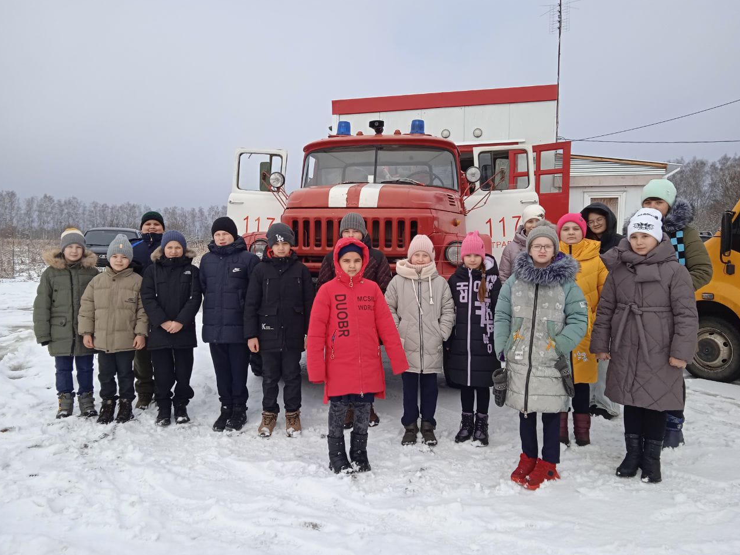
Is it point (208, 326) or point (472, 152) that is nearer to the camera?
point (208, 326)

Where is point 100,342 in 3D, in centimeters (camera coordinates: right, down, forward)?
(-242, 58, 429)

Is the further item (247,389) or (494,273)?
(247,389)

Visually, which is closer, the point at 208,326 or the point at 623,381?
the point at 623,381

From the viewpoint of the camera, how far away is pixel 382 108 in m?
8.99

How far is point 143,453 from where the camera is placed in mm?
3657

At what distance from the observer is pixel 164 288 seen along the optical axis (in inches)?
171

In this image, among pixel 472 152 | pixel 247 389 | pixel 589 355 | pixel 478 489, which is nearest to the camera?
pixel 478 489

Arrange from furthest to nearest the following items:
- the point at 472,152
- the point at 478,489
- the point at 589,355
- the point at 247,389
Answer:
the point at 472,152
the point at 247,389
the point at 589,355
the point at 478,489

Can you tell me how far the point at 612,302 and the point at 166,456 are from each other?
138 inches

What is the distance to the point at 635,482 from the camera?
327 cm

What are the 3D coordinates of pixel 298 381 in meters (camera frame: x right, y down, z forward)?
(-0.64, 0.92, 4.22)

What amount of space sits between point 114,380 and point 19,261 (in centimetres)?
2399

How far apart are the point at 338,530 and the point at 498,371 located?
1.52 m

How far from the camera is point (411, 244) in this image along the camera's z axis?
4107mm

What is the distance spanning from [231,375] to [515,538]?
2.80 m

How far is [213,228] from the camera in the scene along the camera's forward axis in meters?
4.47

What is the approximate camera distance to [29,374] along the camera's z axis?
221 inches

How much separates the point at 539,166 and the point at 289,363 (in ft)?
15.3

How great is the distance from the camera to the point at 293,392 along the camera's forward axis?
13.8 feet

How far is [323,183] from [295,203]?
1015 millimetres

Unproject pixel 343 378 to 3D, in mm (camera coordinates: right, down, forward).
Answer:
(-192, 730, 3443)

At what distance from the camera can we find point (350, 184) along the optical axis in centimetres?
531
